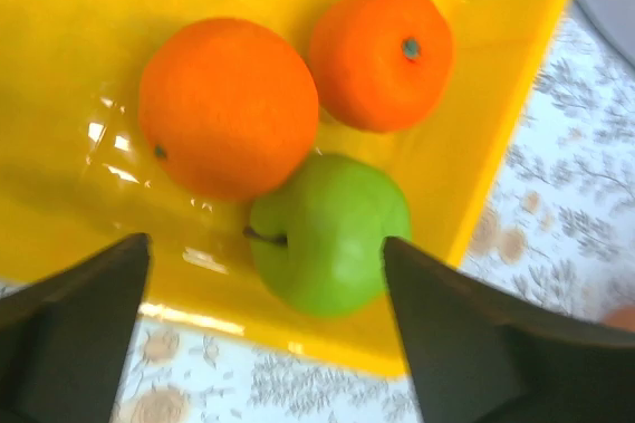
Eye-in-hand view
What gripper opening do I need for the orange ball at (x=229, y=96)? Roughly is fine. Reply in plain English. It's about 7 cm across.
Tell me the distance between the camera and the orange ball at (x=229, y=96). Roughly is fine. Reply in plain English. Somewhere near 16 cm.
